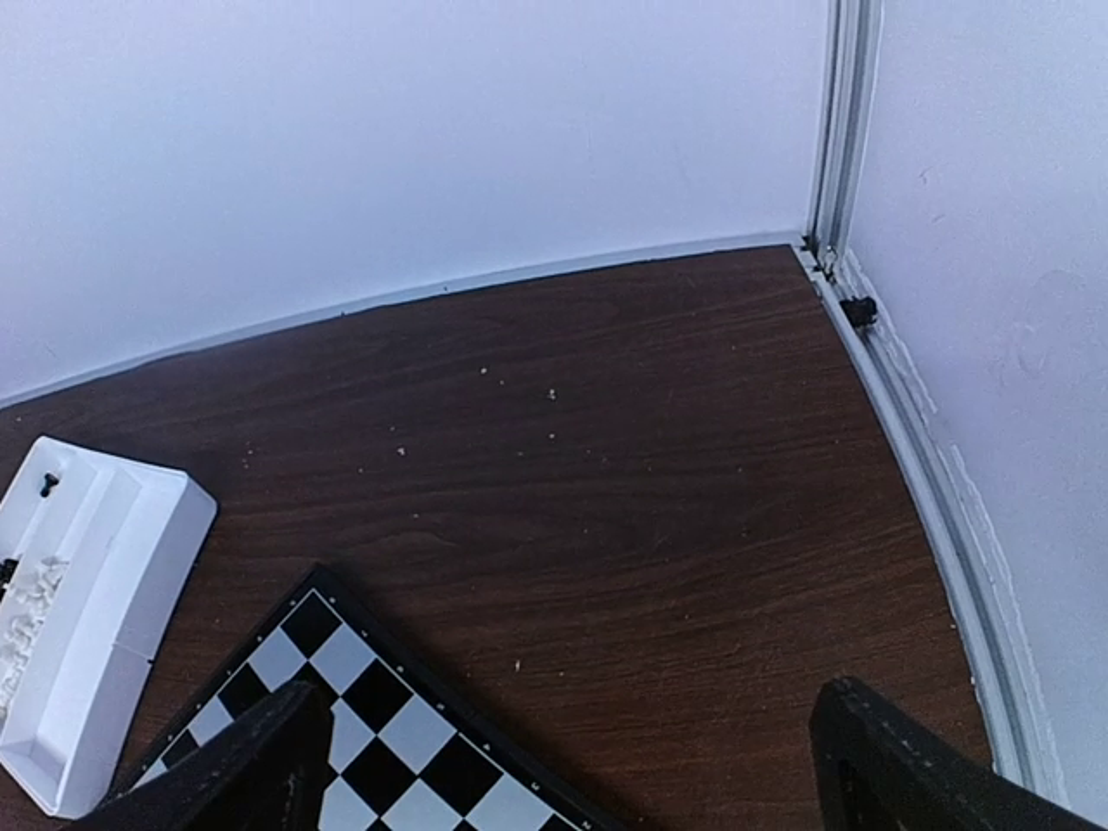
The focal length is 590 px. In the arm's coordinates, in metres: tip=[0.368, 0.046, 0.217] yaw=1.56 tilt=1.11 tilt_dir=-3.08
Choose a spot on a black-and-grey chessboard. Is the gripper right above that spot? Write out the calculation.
Black-and-grey chessboard: at (418, 762)
Where the gripper would land: (636, 784)
Error right in the picture ≈ -0.108 m
Error up in the picture ≈ 0.011 m
Picture right, in the arm's axes = (cos(yaw), sin(yaw)) = (cos(1.56), sin(1.56)) = (0.011, 1.000)
Picture up, in the arm's axes = (-sin(yaw), cos(yaw)) = (-1.000, 0.011)
Move = error right * picture right + error up * picture up = -0.108 * (0.011, 1.000) + 0.011 * (-1.000, 0.011) = (-0.012, -0.108) m
New position = tip + move = (0.368, 0.046) + (-0.012, -0.108) = (0.356, -0.062) m
Length of the move = sqrt((-0.012)^2 + (-0.108)^2) = 0.109 m
Lined up (within 0.02 m)? 0.109 >= 0.02, so no
